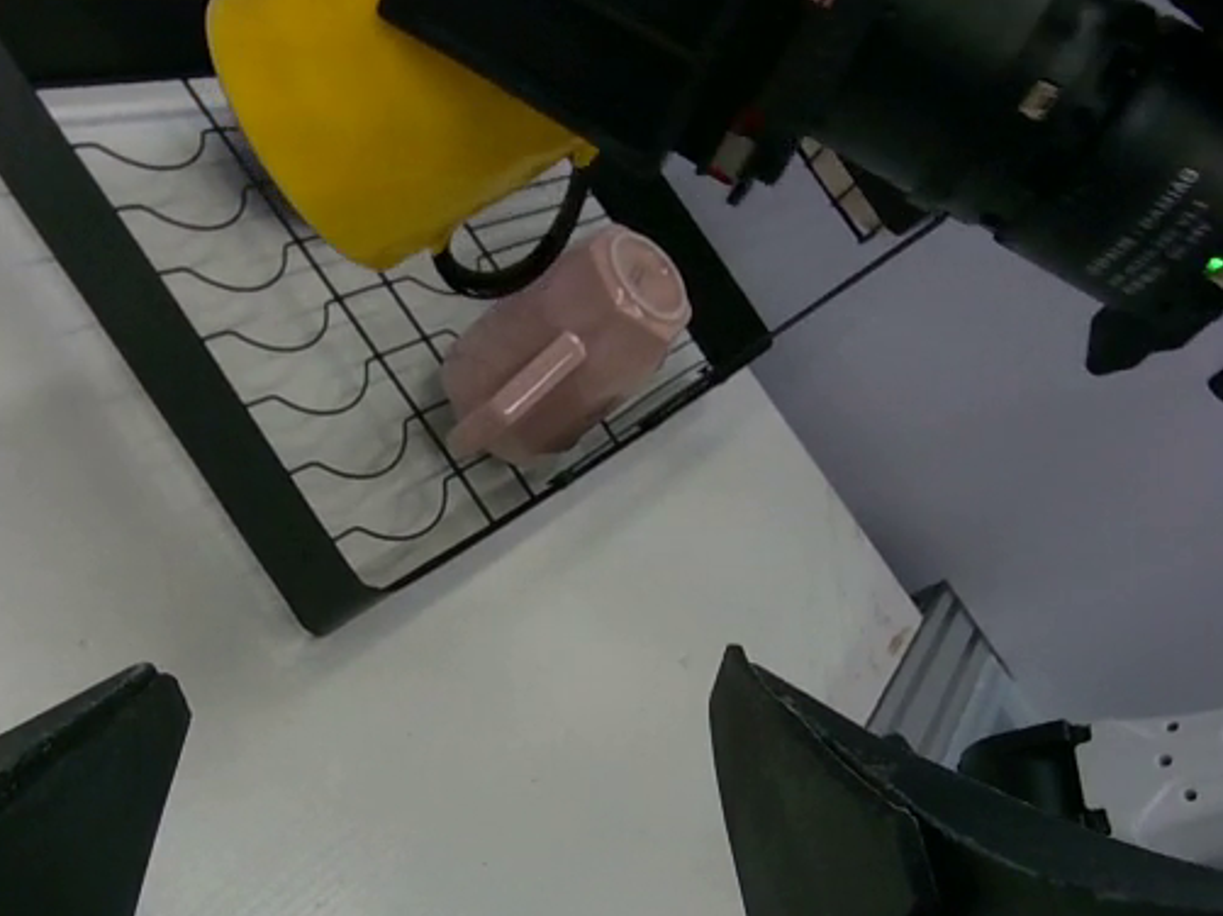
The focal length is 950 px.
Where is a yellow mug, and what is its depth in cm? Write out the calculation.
Pixel: (388, 144)
Edge pixels: (298, 209), (427, 47)
Span in the image = sqrt((427 - 298)**2 + (209 - 47)**2) = 207 px
Actual span ~ 5.6 cm
Distance = focal length * actual span / span in the image = 950 * 5.6 / 207 = 25.7 cm
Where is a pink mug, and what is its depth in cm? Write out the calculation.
Pixel: (566, 347)
Edge pixels: (451, 448), (666, 258)
Span in the image = sqrt((666 - 451)**2 + (448 - 258)**2) = 287 px
Actual span ~ 13.5 cm
Distance = focal length * actual span / span in the image = 950 * 13.5 / 287 = 44.7 cm
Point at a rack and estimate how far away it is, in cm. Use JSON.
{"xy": [286, 359], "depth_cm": 45.5}
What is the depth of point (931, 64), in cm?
21.1
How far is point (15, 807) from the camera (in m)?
0.101
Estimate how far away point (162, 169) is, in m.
0.454
